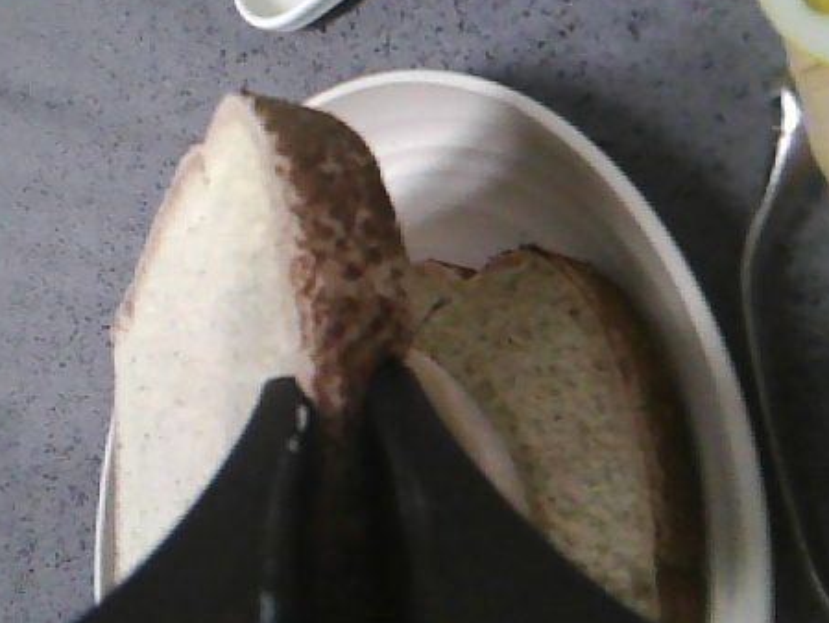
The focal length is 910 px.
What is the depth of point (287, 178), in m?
0.117
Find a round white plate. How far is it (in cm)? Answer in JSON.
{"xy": [486, 172], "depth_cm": 20.8}
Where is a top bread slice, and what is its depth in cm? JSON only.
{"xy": [534, 333], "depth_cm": 17.3}
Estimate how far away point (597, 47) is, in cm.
20.6
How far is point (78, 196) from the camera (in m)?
0.397
